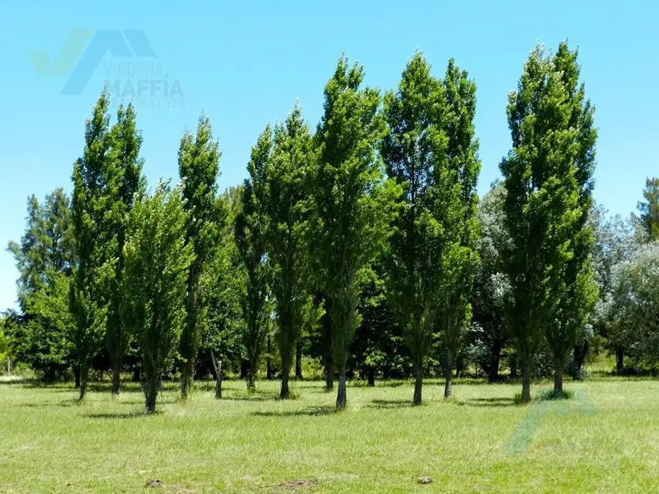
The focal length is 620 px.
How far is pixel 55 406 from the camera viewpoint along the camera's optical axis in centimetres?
3312

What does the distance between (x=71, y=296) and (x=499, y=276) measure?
3059 centimetres

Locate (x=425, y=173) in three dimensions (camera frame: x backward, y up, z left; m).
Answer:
(-31.50, 3.76, -4.92)

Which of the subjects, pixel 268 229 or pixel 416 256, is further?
pixel 268 229

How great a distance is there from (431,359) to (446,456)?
113ft

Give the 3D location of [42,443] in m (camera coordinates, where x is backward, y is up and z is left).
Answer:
(-18.86, -6.01, 8.79)

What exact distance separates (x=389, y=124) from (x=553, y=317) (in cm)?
1324

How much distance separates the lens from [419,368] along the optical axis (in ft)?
98.2

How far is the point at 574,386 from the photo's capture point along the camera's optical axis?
4016 cm

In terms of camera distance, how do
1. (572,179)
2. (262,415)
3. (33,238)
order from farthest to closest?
(33,238)
(572,179)
(262,415)

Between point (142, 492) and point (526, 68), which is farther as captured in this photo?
point (526, 68)

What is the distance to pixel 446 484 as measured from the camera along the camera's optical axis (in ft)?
41.1

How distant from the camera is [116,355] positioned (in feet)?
131

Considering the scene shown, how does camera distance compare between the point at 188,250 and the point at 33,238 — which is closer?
the point at 188,250

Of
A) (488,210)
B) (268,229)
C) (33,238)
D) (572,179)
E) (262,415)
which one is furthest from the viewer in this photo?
(33,238)

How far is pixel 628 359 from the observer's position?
230 ft

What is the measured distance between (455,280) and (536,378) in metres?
23.1

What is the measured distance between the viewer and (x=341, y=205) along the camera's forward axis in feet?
93.6

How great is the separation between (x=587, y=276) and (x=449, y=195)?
891 centimetres

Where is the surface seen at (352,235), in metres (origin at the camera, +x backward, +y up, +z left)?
(-28.56, 0.55, -1.06)

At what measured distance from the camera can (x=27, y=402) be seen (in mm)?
35719

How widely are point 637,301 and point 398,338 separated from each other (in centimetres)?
1952

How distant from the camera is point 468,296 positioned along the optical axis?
115 feet
